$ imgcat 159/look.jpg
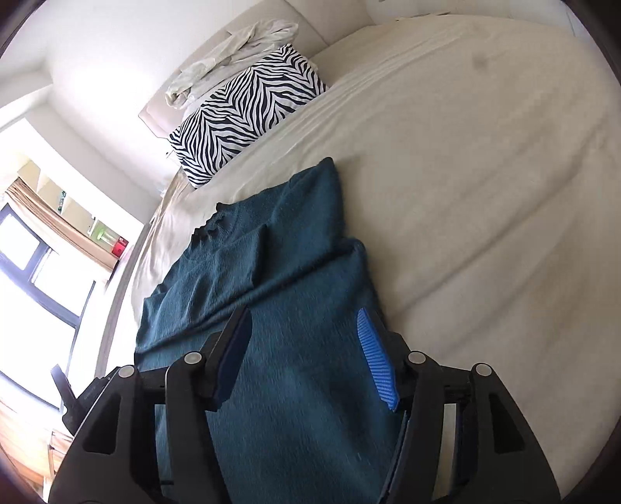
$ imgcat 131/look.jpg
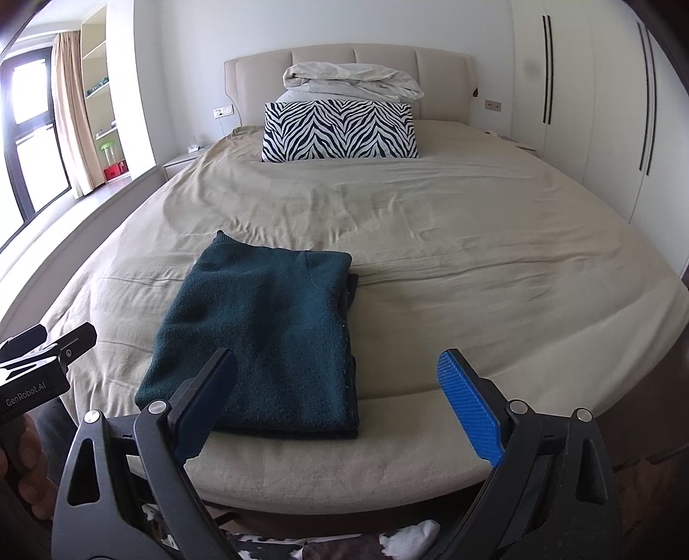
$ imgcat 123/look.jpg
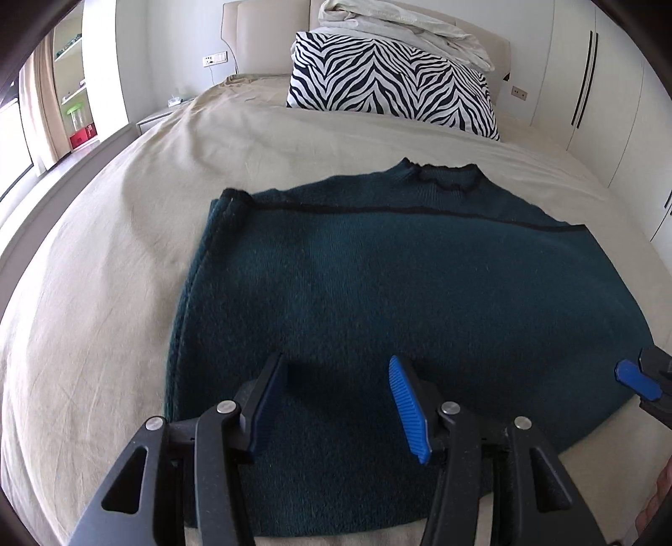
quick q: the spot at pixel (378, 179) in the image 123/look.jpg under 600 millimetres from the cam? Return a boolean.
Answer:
true
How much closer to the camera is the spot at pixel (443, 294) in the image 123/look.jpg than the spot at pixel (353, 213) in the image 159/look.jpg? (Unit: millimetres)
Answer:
102 millimetres
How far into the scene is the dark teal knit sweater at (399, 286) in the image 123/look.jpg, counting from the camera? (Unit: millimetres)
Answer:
155 millimetres
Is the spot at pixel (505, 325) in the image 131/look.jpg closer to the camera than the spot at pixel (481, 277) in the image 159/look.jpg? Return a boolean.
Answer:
false
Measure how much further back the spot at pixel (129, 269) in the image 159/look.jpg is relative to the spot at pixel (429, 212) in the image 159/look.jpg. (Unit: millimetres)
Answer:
1240 millimetres
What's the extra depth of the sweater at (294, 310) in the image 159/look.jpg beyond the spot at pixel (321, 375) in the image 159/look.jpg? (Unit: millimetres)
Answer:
51 millimetres
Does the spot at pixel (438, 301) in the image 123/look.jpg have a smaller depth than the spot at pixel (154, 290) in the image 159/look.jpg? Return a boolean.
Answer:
true
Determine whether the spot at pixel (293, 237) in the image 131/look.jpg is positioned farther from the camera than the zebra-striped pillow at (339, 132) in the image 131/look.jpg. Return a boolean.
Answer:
false
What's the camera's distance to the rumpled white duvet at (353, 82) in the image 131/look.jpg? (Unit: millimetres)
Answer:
942 millimetres
